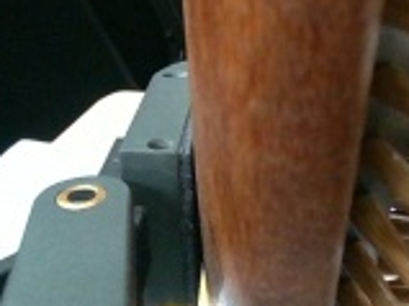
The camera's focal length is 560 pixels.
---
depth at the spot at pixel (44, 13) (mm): 1230
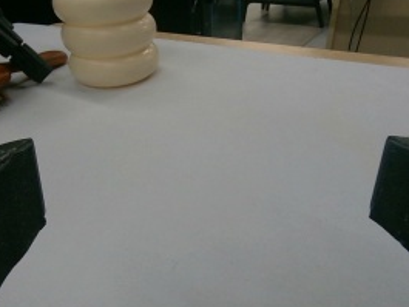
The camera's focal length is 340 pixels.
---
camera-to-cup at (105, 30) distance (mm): 324
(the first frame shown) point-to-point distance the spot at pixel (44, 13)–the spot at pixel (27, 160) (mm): 825
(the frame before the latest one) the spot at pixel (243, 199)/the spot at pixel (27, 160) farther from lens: spot at pixel (27, 160)
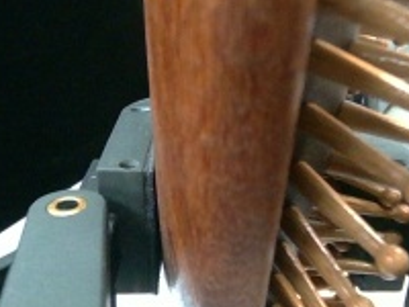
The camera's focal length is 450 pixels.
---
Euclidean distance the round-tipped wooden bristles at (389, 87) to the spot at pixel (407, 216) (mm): 30
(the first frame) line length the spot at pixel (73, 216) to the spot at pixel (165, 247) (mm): 17
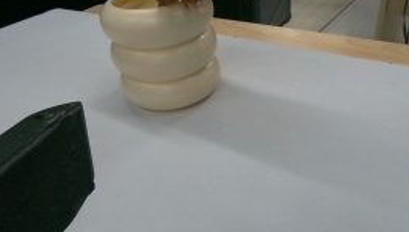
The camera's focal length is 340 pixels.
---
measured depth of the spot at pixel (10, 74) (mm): 453
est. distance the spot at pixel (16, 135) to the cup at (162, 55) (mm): 233
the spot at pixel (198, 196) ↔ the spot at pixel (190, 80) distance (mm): 120
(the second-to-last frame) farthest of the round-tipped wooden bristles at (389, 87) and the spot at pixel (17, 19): spot at pixel (17, 19)
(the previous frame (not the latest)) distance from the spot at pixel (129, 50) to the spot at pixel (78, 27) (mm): 179
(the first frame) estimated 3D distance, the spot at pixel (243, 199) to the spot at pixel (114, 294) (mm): 17
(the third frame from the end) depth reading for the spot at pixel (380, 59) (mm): 457
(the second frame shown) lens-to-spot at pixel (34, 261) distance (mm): 170
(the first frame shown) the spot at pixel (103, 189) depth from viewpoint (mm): 79
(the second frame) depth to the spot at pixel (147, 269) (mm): 165
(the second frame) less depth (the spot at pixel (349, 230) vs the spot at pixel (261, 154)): spot at pixel (349, 230)
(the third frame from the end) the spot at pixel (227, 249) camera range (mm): 175
